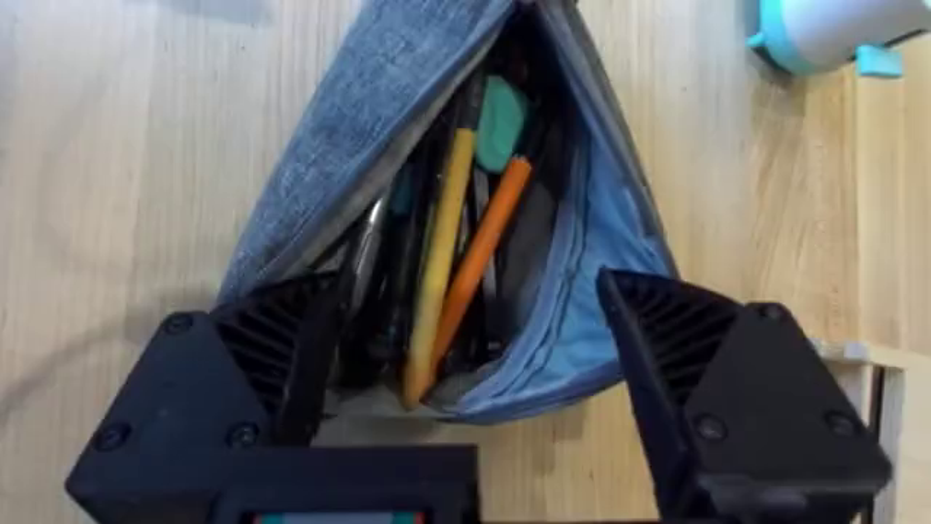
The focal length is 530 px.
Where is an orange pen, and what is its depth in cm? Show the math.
Position in the image: (518, 169)
Opposite edges: (432, 353), (541, 123)
Span in pixels = sqrt((541 - 432)**2 + (353 - 123)**2) = 255 px
True span ~ 10.8 cm
Distance from the camera = focal length * true span / span in pixels = 530 * 10.8 / 255 = 22.4 cm
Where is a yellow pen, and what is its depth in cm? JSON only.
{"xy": [418, 370], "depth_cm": 22.1}
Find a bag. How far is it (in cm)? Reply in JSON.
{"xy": [525, 386], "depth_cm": 22.4}
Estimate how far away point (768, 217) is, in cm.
33.1
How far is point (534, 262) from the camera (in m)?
0.234
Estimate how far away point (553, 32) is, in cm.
20.9
